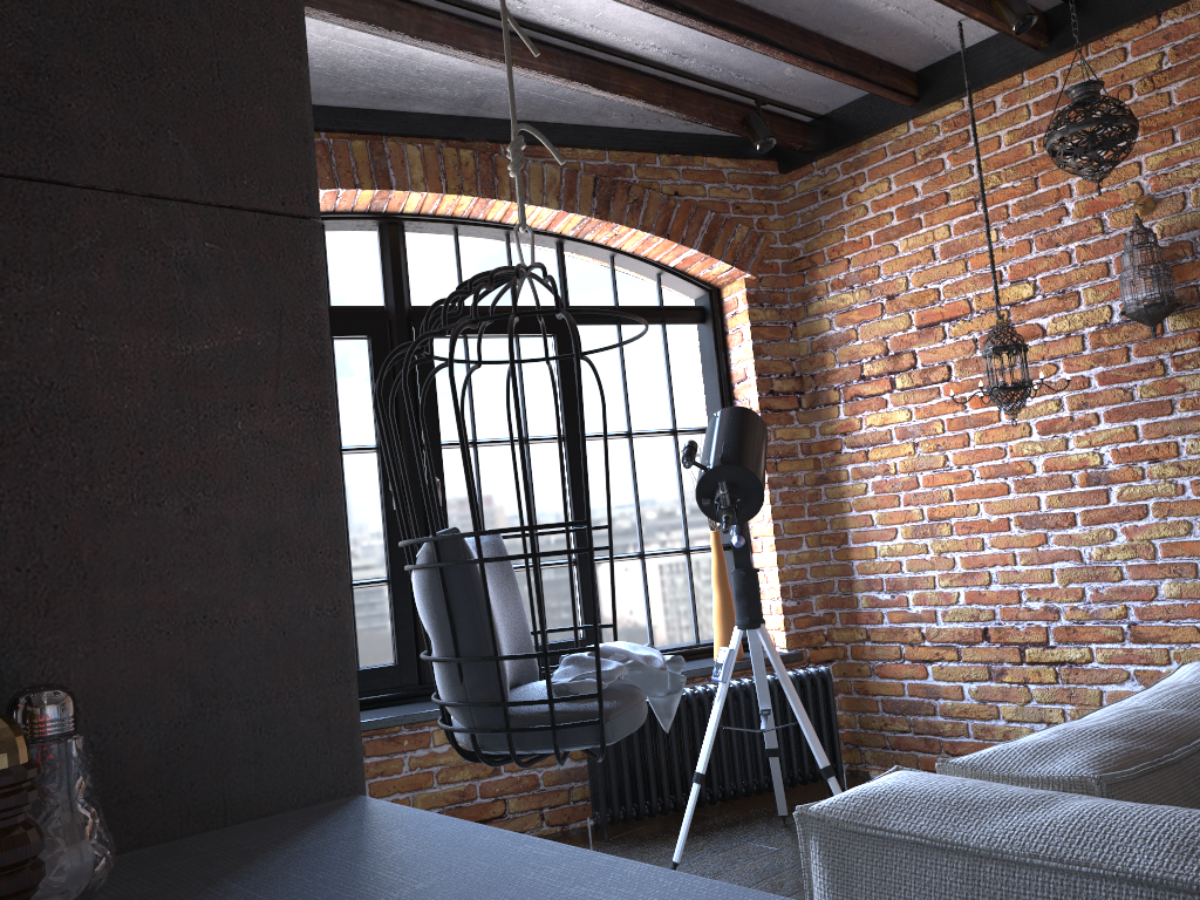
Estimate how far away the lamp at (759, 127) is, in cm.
408.6
